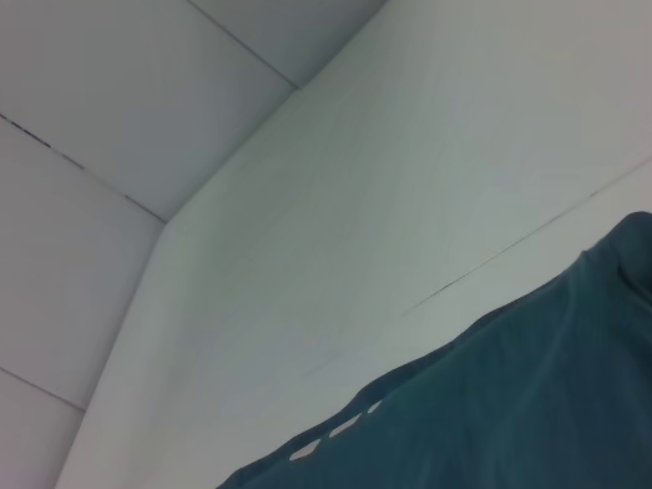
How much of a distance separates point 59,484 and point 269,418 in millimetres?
511

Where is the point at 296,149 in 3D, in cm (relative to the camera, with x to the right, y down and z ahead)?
(-3.7, -11.9, 93.8)

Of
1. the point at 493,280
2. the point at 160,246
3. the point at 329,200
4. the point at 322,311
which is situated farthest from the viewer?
the point at 160,246

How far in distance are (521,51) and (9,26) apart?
2.529 feet

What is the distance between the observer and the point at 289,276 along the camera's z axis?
0.720 meters

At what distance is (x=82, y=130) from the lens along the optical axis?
3.844ft

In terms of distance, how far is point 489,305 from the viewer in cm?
44.3

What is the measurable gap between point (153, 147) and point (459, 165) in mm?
726

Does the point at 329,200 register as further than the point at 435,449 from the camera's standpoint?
Yes

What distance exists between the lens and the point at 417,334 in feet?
1.596

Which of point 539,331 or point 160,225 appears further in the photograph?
point 160,225

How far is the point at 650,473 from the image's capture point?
29.7 centimetres

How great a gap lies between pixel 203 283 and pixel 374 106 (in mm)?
313

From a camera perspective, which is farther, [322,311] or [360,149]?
[360,149]

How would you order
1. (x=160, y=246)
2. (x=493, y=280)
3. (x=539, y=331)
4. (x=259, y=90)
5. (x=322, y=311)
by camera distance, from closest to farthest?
1. (x=539, y=331)
2. (x=493, y=280)
3. (x=322, y=311)
4. (x=259, y=90)
5. (x=160, y=246)

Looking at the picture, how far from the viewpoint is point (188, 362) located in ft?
2.693

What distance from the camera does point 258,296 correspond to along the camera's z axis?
75.8 centimetres

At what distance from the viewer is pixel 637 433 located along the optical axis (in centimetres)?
31.2

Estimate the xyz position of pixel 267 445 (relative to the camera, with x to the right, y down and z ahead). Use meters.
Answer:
(-0.044, 0.151, 0.567)

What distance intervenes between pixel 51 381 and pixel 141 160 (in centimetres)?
37.2

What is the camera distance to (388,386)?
0.481 m

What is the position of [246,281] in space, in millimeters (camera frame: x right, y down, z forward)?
(-86, 40, 815)

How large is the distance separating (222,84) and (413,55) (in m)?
0.390
